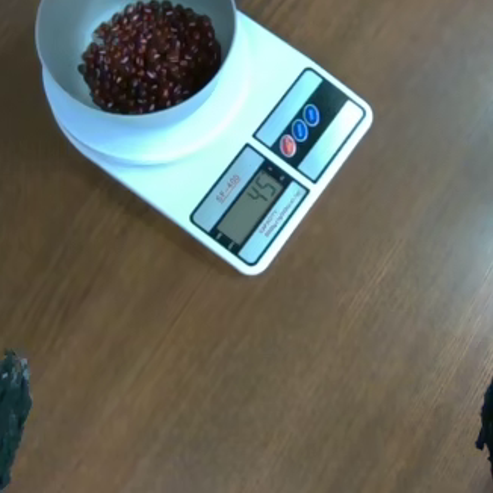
**Question:** Tell me the sideways offset of the scale at column 251, row 100 relative to the end effector. Answer in cm.
**Answer:** 0.9 left

**Question:** How far is it, along the gripper's heading, from the fingertips to the scale at column 251, row 100? Answer in cm. Digits only.
**Answer:** 28.3

